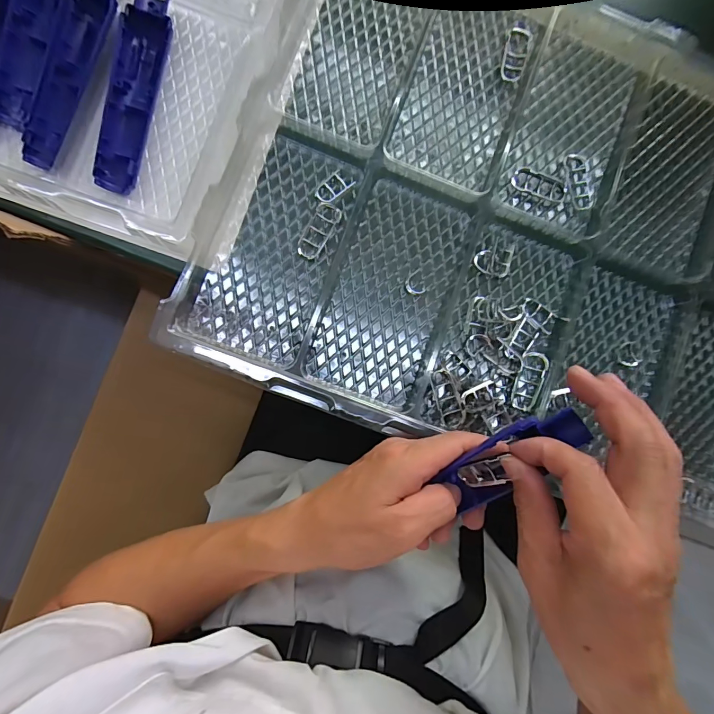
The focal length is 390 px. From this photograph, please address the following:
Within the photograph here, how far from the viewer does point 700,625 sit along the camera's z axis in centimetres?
51.8

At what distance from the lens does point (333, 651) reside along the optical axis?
0.285 m

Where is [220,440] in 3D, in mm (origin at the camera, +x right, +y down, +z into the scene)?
(-177, 108, 505)

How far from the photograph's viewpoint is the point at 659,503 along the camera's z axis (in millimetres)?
197

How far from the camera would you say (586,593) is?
19.3 cm

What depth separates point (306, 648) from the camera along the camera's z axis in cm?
28.5

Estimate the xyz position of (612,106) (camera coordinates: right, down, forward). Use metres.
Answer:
(0.246, -0.241, 0.374)

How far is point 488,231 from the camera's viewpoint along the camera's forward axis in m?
0.357

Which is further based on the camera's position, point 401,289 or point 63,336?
point 63,336

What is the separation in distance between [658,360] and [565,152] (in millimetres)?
214

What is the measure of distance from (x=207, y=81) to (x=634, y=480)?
439mm

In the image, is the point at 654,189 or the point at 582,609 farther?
the point at 654,189

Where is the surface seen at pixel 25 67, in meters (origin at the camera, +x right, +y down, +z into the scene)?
(-0.275, -0.240, 0.322)

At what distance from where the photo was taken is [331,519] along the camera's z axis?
0.250m

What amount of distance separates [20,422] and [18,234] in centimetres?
48.2

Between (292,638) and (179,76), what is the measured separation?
1.565ft

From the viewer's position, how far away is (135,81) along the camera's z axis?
33.4 cm

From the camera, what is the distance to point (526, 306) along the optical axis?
0.353 metres

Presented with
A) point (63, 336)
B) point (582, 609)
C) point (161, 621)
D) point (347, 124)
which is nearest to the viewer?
point (582, 609)

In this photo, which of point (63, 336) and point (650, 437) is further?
point (63, 336)

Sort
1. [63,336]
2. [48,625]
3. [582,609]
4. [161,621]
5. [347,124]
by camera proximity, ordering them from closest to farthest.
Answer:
1. [582,609]
2. [48,625]
3. [161,621]
4. [347,124]
5. [63,336]

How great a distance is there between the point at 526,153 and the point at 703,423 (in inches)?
11.94

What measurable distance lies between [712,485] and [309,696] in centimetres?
38.6
